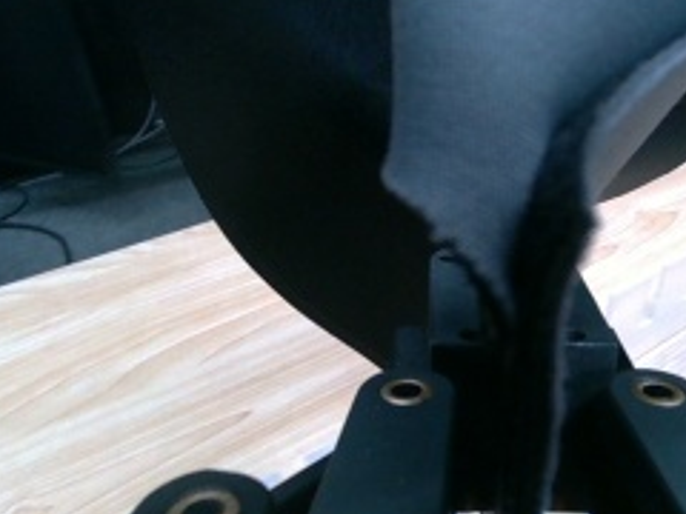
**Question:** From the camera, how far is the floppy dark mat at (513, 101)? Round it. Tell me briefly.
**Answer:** About 3in.

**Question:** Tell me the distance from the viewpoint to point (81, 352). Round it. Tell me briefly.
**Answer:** Estimated at 17in.

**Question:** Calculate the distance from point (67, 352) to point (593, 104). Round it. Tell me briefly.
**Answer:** Somewhere around 17in.

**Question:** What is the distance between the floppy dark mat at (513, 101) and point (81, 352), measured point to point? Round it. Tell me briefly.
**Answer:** Around 17in.

